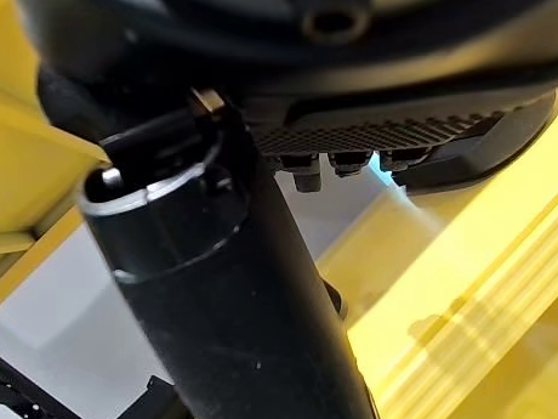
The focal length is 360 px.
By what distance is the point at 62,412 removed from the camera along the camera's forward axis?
669 mm

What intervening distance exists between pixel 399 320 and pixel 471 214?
0.12 m

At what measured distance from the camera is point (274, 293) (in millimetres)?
63

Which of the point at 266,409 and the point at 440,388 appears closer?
the point at 266,409

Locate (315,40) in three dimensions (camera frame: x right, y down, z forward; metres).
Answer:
(0.005, -0.022, 0.051)

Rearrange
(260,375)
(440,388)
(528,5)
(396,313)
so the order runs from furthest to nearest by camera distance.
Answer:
(396,313)
(440,388)
(260,375)
(528,5)

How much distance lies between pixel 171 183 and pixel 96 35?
0.02 metres

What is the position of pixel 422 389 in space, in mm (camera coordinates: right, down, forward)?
(88, 109, 208)

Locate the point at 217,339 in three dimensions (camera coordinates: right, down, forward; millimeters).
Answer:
(-11, 23, 63)

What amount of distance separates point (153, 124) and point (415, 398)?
22.1 cm

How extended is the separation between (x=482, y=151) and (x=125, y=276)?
33.6 cm

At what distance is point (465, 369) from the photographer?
207 mm

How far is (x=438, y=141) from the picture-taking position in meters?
0.08

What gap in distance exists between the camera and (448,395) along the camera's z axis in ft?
0.68

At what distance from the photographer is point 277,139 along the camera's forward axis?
0.247ft

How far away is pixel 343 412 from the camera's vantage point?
0.07 m

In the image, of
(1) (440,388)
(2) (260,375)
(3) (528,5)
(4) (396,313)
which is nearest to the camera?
(3) (528,5)

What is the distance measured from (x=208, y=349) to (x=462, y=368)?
0.666 feet

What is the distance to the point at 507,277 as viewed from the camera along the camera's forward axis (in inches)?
8.39

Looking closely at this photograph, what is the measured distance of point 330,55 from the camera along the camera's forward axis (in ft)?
0.17

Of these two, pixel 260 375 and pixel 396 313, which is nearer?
pixel 260 375

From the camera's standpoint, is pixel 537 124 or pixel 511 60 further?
pixel 537 124
